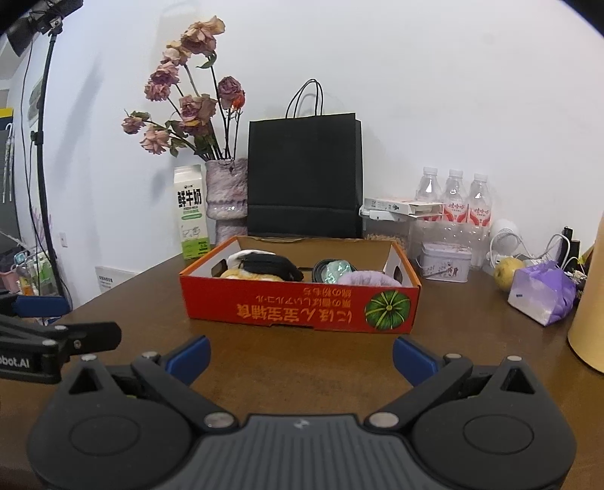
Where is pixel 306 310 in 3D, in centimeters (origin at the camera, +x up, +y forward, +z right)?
(-5.0, 35.9, 0.5)

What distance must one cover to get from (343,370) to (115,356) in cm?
29.5

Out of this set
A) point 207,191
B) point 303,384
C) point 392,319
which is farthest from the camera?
point 207,191

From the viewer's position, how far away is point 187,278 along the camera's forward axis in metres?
0.369

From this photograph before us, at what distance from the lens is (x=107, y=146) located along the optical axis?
2.815 ft

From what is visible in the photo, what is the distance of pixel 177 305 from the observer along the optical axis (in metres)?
0.440

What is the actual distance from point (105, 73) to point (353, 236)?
4.070 ft

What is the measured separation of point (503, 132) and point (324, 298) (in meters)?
0.593

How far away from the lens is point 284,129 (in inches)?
21.72

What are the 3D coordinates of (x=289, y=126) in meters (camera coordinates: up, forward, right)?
(0.314, 0.547, -0.030)

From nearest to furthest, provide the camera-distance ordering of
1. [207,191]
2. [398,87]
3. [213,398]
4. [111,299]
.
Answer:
[213,398], [111,299], [398,87], [207,191]

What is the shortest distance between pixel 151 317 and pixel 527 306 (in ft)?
2.055

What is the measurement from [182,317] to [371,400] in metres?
0.301

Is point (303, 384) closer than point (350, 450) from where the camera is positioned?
No

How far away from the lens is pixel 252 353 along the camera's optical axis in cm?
32.5

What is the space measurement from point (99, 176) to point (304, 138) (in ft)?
3.193

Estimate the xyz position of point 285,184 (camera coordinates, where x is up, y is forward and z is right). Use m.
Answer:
(0.190, 0.590, -0.037)

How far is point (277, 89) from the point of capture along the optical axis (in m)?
0.614

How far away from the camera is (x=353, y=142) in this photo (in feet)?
1.652

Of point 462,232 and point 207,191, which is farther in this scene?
point 207,191

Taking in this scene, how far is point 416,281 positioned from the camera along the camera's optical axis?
0.340 m

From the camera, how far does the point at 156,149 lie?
535 millimetres

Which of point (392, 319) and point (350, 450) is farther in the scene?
point (392, 319)
